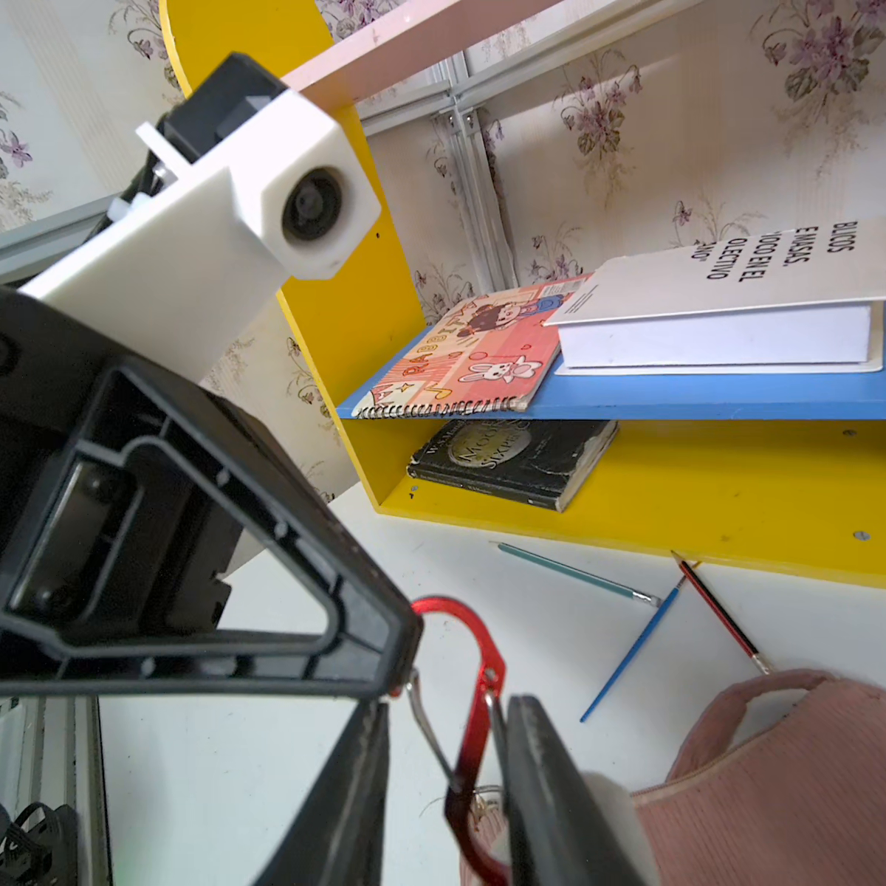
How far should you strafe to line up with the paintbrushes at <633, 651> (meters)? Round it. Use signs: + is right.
0.14
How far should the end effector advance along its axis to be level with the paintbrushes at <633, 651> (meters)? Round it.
0.20
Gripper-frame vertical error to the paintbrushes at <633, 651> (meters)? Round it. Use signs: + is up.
-0.20
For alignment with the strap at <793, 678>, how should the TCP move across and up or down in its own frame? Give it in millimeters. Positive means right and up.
212, -165
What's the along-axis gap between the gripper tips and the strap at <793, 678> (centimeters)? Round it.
15
